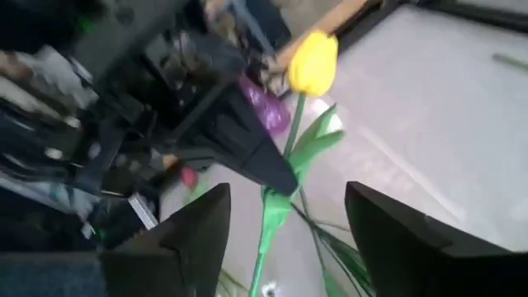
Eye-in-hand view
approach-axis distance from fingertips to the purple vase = 16 in
